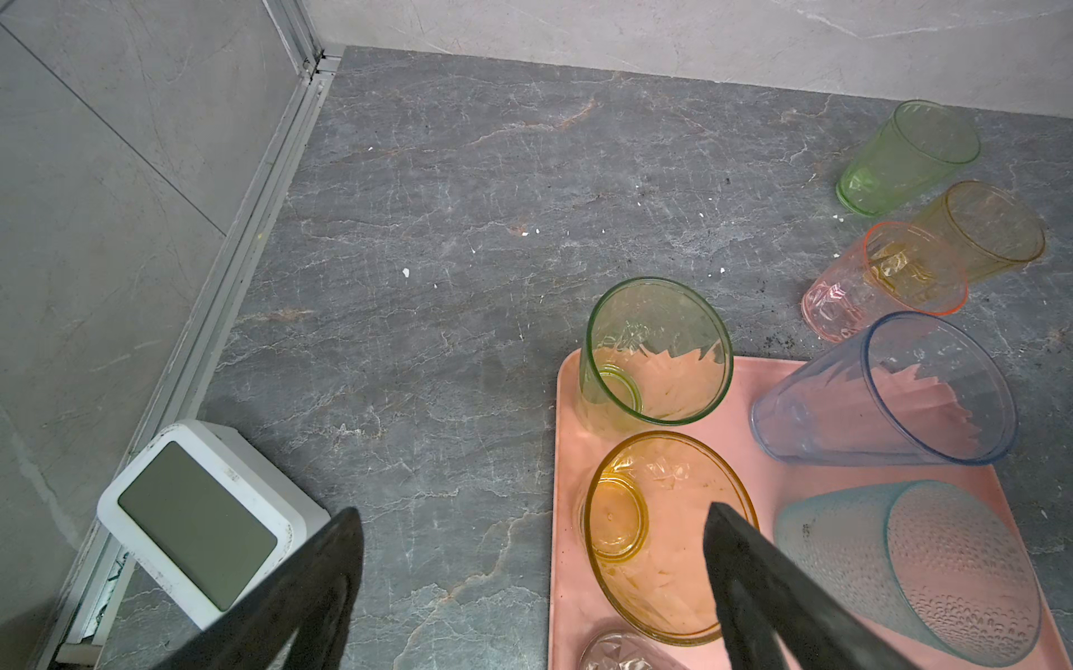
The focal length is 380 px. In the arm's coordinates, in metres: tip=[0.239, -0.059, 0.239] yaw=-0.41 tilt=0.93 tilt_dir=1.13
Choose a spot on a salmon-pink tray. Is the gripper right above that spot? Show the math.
Salmon-pink tray: pixel (780, 484)
Spot straight below the gripper: (518, 523)
Offset right in the picture ≈ 0.223 m
Offset up in the picture ≈ 0.025 m
Picture right, in the arm's axes = (cos(yaw), sin(yaw)) = (cos(-0.41), sin(-0.41)) = (0.917, -0.399)
Picture up, in the arm's axes = (-sin(yaw), cos(yaw)) = (0.399, 0.917)
Move = offset right * picture right + offset up * picture up = 0.223 * (0.917, -0.399) + 0.025 * (0.399, 0.917) = (0.214, -0.066) m
New position = tip + move = (0.239, -0.059) + (0.214, -0.066) = (0.453, -0.125) m
Distance to move = sqrt(0.214^2 + (-0.066)^2) = 0.224 m
Lined up (within 0.02 m)? 0.224 >= 0.02, so no
